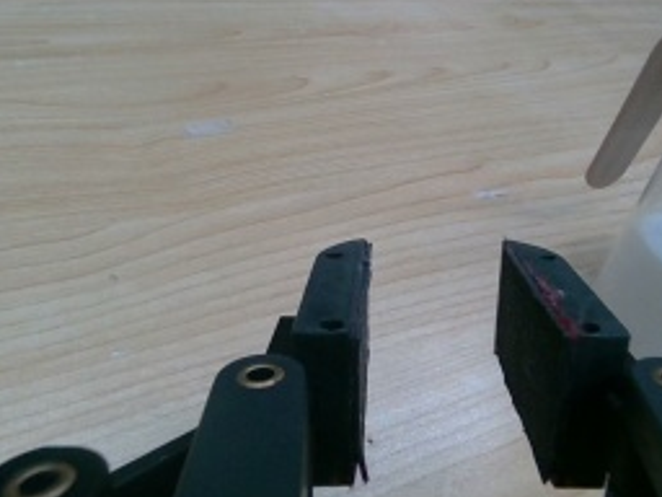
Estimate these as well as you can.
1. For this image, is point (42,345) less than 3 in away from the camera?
No
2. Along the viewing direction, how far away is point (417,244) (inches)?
8.2 in
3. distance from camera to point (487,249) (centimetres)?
21.0 cm
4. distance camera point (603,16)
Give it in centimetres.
43.9 cm
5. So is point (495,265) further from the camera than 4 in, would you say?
Yes
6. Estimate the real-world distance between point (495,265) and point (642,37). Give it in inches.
12.8 in
